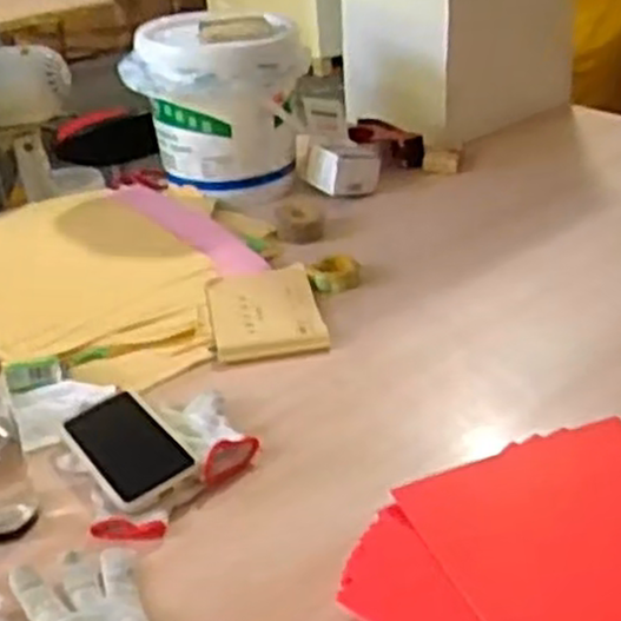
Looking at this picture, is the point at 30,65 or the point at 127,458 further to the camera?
the point at 30,65

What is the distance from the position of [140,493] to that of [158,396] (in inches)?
6.71

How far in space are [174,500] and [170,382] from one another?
198 millimetres

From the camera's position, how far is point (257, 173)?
144.0 cm

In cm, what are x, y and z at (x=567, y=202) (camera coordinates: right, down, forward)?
(37.4, -15.8, 134.0)

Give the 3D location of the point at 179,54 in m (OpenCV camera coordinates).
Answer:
(-0.197, -0.385, 1.394)

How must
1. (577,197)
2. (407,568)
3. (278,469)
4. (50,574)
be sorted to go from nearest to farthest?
(407,568) < (50,574) < (278,469) < (577,197)

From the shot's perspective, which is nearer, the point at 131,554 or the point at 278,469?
the point at 131,554

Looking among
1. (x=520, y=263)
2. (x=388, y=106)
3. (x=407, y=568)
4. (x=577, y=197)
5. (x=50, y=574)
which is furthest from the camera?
(x=388, y=106)

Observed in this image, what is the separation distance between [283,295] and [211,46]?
42.5cm

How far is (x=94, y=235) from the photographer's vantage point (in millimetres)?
1305

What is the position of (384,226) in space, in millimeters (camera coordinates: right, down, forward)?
(109, -123, 1367)

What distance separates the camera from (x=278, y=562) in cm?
78.7

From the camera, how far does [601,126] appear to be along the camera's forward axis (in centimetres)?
189.3

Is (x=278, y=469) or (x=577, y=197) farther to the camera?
(x=577, y=197)

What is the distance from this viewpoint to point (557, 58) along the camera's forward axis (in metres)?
1.813

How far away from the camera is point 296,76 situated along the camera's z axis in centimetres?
143.8

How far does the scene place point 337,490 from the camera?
0.866m

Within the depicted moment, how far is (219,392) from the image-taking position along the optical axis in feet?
3.215

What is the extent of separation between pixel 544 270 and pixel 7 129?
0.883m

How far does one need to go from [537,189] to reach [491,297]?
29.7 centimetres

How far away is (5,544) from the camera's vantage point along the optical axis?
0.826 m

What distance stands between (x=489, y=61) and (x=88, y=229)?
923 millimetres
